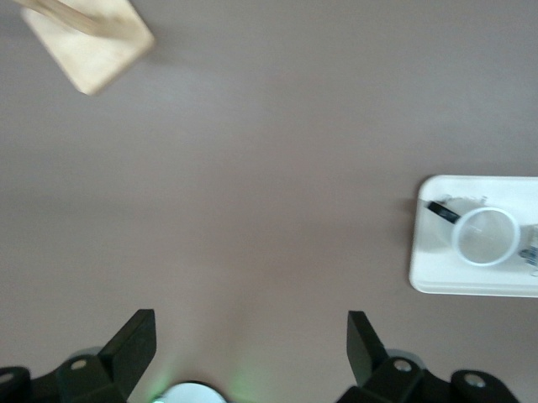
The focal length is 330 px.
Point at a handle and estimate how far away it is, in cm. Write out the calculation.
Pixel: (435, 207)
Opposite edges: (429, 203), (457, 220)
Apparent size = √((457 - 429)² + (220 - 203)²) = 33 px
Real size ≈ 4.9 cm
Depth = focal length × real size / apparent size = 330 × 4.9 / 33 = 49.0 cm
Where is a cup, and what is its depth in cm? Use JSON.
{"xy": [482, 234], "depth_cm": 57.5}
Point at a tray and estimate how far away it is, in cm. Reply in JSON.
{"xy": [438, 272], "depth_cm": 59.6}
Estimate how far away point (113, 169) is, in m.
0.601
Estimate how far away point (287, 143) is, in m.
0.568
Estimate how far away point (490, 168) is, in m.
0.553
